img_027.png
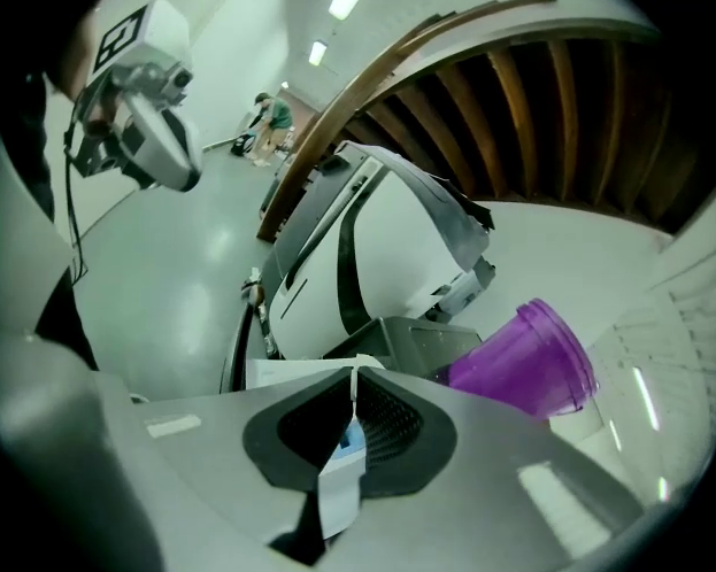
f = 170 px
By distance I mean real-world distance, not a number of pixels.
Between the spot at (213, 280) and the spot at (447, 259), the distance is 1277mm.
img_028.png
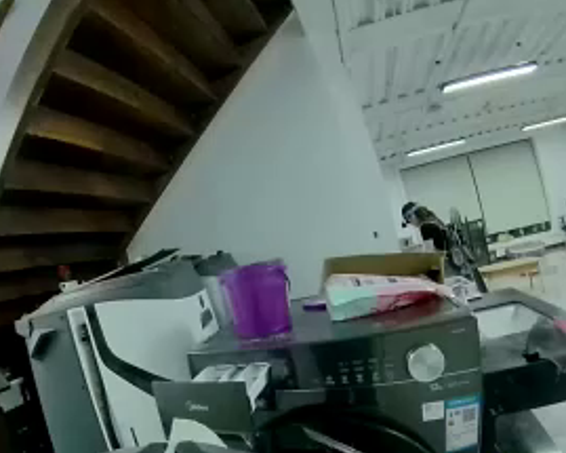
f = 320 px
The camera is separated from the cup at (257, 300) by 718mm.
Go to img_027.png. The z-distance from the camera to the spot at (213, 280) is 935mm.
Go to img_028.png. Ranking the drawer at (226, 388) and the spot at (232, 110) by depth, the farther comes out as the spot at (232, 110).
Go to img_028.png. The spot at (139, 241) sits 2180mm from the camera.
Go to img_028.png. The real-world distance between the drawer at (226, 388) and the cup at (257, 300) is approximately 271mm.
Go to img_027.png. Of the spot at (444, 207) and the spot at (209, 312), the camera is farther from the spot at (209, 312).
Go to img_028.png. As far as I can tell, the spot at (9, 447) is 973mm from the camera.
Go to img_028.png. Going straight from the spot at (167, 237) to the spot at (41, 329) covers 1368mm.
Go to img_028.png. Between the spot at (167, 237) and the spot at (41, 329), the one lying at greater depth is the spot at (167, 237).
